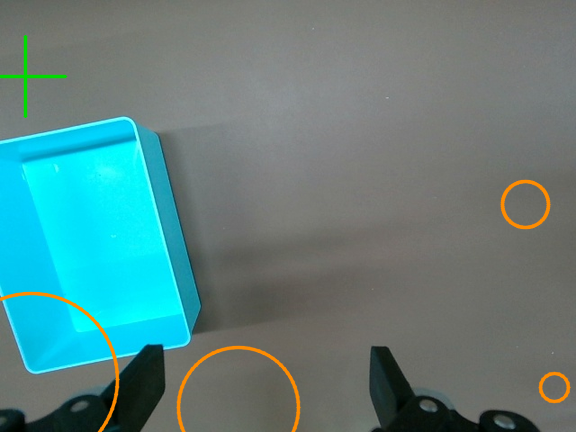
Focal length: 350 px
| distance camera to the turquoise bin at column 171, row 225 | 50.5 centimeters. |
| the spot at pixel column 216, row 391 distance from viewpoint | 61.3 centimeters. |
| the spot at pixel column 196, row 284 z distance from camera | 57.6 centimeters. |
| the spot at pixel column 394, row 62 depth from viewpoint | 51.6 centimeters. |
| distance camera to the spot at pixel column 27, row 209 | 53.1 centimeters. |
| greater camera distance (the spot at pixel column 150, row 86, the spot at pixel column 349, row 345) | The spot at pixel column 349, row 345. |
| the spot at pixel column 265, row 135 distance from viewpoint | 53.4 centimeters. |
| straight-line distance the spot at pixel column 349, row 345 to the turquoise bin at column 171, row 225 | 35.7 centimeters. |
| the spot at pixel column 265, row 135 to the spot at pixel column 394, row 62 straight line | 22.0 centimeters. |
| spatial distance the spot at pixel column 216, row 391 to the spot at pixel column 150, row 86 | 51.6 centimeters. |
